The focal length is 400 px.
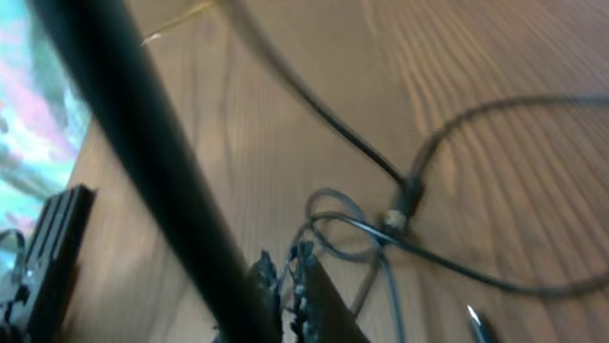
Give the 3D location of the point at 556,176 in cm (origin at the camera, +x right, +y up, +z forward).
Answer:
(16.6, -0.3, 27.5)

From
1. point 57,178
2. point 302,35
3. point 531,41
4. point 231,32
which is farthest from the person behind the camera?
point 57,178

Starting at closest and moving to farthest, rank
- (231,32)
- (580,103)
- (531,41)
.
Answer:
(580,103), (531,41), (231,32)

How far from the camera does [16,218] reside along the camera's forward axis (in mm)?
1096

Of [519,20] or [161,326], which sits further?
[519,20]

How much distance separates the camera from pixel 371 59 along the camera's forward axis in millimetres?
422

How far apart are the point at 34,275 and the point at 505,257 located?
0.424 m

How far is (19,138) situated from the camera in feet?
2.919

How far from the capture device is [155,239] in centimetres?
39.3

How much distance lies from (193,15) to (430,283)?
0.621 m

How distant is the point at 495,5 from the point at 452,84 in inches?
4.31

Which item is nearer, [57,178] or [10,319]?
[10,319]

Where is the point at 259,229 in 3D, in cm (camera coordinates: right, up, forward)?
(-4.0, -5.0, 34.8)

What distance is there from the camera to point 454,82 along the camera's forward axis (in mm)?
357

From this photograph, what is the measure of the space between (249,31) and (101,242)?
349 mm

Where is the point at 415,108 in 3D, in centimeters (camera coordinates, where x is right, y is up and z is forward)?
(9.8, 5.6, 35.8)

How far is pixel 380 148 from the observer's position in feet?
1.141

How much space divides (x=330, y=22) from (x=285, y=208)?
0.876ft

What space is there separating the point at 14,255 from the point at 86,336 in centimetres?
14.8

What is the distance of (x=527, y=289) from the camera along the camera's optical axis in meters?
0.244

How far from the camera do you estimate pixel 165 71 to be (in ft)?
1.995

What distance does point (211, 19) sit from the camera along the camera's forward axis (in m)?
0.653

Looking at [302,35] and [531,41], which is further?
[302,35]
